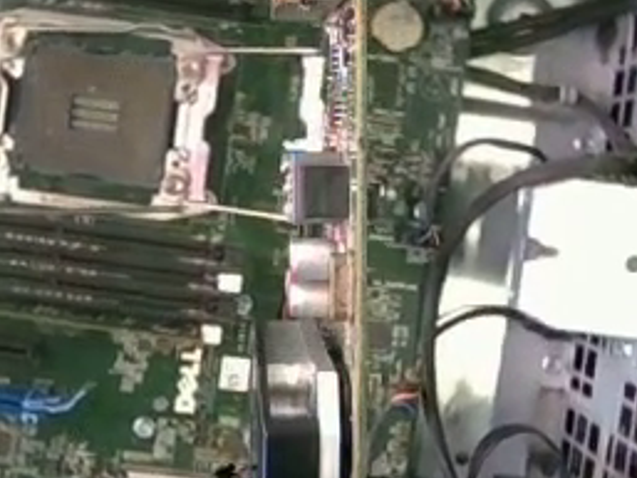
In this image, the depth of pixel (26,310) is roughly 37.9 centimeters.
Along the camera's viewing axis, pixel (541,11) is 40.7 centimeters out.
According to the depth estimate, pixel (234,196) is 38.5 centimeters from the camera.
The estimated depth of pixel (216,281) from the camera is 38.2 centimeters.
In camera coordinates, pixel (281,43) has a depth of 38.4 centimeters.
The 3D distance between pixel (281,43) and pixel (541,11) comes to 11.1 centimeters.
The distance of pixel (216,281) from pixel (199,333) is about 2.1 centimeters.
